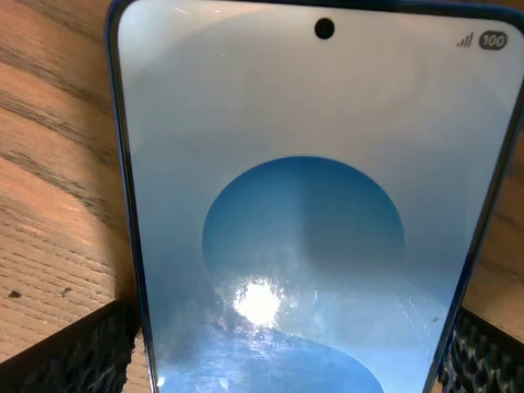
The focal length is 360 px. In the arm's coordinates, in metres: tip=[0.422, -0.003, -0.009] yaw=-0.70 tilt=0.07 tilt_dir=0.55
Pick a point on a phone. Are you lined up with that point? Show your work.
Phone: at (289, 355)
Where the gripper would land: (283, 322)
Error right in the picture ≈ 0.002 m
Error up in the picture ≈ -0.004 m
Picture right, in the arm's axes = (cos(yaw), sin(yaw)) = (cos(-0.70), sin(-0.70)) = (0.765, -0.644)
Picture up, in the arm's axes = (-sin(yaw), cos(yaw)) = (0.644, 0.765)
Move = error right · picture right + error up · picture up = 0.002 · (0.765, -0.644) + (-0.004) · (0.644, 0.765) = (-0.001, -0.004) m
New position = tip + move = (0.422, -0.003) + (-0.001, -0.004) = (0.421, -0.007) m
Distance to move = √((-0.001)² + (-0.004)²) = 0.004 m
Lined up (within 0.02 m)? 0.004 < 0.02, so yes
